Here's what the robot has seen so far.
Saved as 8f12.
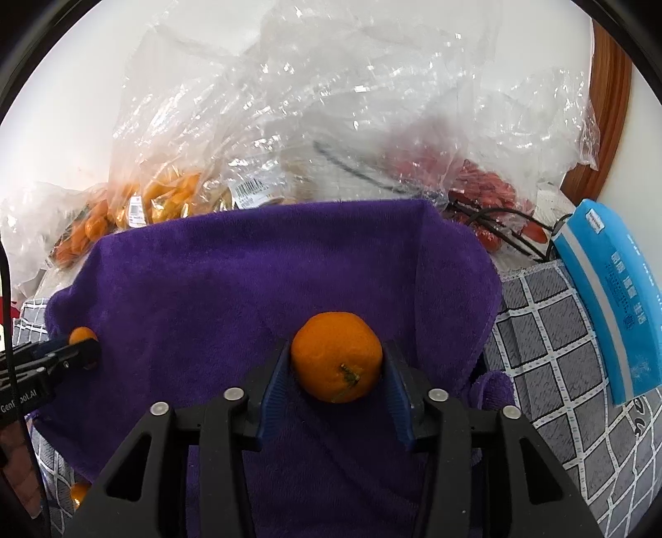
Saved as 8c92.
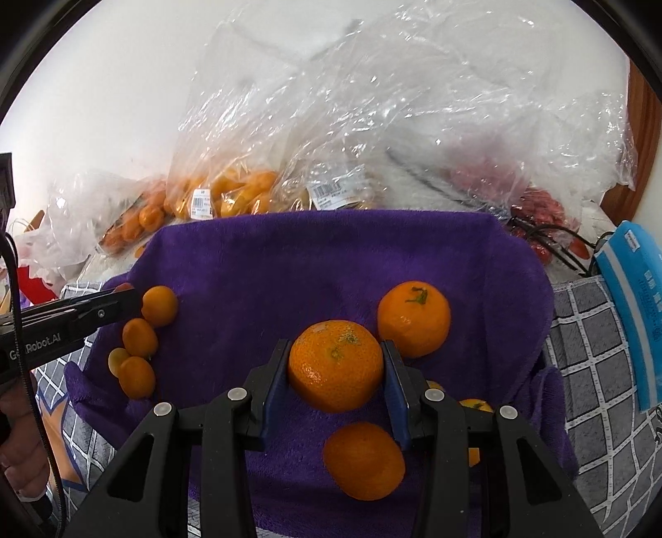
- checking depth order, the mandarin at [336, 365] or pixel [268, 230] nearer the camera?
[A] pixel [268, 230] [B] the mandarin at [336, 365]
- B
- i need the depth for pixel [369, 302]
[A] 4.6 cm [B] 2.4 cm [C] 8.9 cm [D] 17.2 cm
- D
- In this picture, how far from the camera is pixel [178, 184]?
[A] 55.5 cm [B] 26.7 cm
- B
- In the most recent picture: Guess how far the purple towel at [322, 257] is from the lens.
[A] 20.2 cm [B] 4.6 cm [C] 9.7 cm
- A
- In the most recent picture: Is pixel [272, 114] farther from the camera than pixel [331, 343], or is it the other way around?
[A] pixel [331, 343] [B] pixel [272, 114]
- B
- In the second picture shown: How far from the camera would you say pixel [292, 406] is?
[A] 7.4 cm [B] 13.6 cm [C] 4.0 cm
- B
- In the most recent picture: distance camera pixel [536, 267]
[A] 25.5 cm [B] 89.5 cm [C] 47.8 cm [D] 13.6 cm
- D
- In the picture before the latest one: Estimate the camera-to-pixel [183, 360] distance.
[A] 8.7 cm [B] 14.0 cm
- B
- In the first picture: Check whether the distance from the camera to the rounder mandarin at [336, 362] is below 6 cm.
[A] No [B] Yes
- A
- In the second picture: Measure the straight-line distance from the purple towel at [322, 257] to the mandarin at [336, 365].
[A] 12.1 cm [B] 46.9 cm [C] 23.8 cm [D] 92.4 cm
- A
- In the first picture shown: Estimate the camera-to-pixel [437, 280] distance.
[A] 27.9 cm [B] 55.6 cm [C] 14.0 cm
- C
